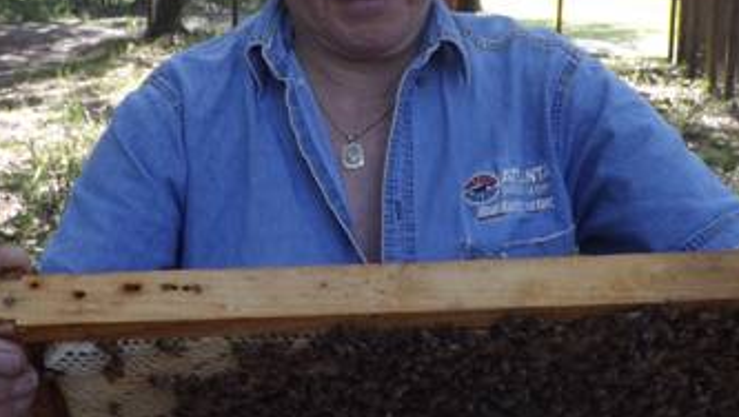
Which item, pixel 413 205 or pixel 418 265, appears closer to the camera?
pixel 418 265

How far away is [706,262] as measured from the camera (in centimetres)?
175

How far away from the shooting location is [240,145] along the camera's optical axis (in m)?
2.13

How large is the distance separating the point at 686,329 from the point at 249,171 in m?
0.77

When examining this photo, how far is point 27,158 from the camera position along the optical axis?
430 inches

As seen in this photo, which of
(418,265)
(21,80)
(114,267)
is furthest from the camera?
(21,80)

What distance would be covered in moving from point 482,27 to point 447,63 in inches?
5.4

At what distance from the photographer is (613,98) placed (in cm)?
221

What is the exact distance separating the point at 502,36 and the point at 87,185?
32.3 inches

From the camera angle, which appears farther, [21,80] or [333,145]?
[21,80]

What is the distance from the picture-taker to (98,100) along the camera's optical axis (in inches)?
584

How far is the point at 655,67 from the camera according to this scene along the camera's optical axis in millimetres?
21203

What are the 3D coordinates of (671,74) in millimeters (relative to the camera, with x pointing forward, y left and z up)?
(19820, -4880, 2178)

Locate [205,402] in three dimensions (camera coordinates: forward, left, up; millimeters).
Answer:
(1931, 260, -306)

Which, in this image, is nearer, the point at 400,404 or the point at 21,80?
the point at 400,404

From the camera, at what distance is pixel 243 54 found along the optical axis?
7.19 feet

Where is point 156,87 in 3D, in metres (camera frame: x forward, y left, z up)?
(2.14, 0.38, 0.21)

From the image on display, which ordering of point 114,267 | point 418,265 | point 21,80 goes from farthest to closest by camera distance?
point 21,80 > point 114,267 > point 418,265

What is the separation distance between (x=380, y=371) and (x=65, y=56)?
21.9m

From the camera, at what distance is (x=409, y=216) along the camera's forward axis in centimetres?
213

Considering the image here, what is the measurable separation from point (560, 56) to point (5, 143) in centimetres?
1037

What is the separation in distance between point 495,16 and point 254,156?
1.83 feet

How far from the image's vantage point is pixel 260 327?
1.72 meters
